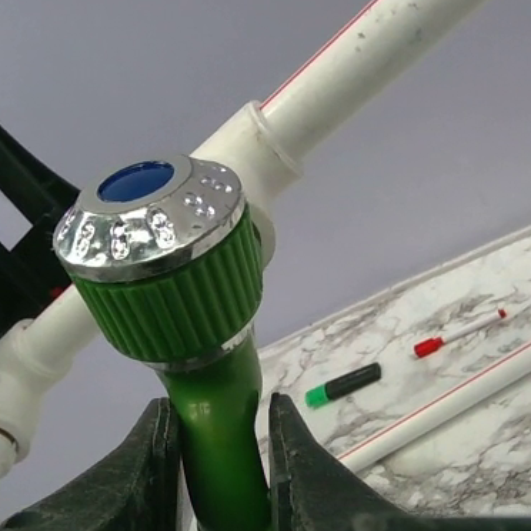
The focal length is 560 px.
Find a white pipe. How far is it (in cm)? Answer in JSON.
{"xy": [400, 24], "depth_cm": 17.4}
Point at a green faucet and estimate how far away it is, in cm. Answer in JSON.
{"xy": [156, 243], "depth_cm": 9.9}
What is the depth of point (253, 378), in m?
0.125
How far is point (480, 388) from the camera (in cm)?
53.3
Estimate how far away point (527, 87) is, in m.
0.545
